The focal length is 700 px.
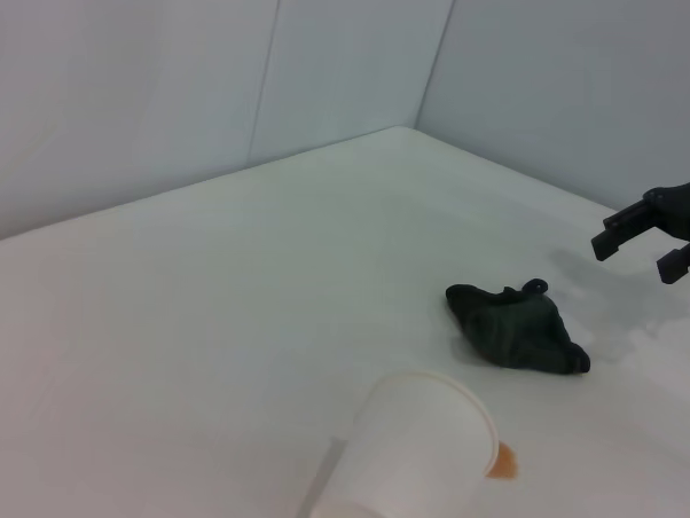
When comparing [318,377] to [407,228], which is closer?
[318,377]

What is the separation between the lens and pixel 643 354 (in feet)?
1.917

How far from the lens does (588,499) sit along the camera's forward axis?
1.338 ft

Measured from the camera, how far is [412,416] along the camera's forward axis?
0.319 m

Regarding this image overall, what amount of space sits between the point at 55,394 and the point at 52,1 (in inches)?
9.82

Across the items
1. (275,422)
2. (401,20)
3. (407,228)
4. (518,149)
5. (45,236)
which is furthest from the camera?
(518,149)

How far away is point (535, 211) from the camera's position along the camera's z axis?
2.742ft

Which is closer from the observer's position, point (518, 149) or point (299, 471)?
point (299, 471)

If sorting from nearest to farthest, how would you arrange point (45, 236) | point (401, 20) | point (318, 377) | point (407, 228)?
point (318, 377)
point (45, 236)
point (407, 228)
point (401, 20)

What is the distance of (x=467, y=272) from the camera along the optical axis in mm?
636

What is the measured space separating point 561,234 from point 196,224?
42.3 cm

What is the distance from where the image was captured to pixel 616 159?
918mm

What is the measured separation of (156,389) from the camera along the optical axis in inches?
15.46

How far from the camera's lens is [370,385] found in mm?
447

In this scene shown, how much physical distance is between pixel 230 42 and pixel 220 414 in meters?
0.352

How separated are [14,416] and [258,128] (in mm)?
418

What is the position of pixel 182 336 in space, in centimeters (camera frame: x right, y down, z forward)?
(-10.2, 4.9, 44.2)

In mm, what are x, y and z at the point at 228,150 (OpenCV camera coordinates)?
(-112, -105, 676)

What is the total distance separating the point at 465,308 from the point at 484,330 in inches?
1.77

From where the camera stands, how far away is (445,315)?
0.554 m

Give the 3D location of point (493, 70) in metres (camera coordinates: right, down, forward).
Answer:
(0.203, -0.259, 0.963)

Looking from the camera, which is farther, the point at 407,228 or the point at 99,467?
the point at 407,228

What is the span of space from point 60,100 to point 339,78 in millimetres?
374
